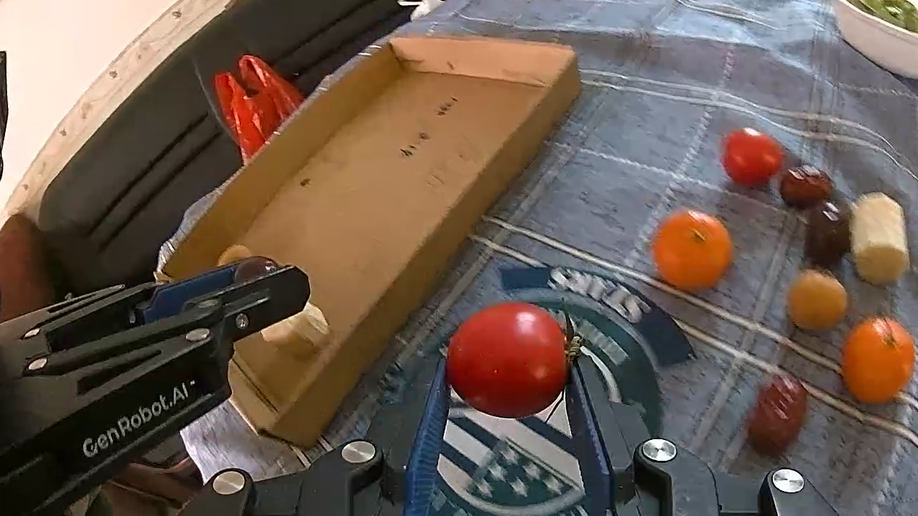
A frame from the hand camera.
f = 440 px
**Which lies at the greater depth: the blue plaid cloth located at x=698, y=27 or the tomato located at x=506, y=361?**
blue plaid cloth

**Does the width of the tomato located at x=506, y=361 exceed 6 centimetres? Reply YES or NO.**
NO.

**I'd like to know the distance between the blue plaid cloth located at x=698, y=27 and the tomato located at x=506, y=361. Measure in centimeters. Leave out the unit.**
33.7

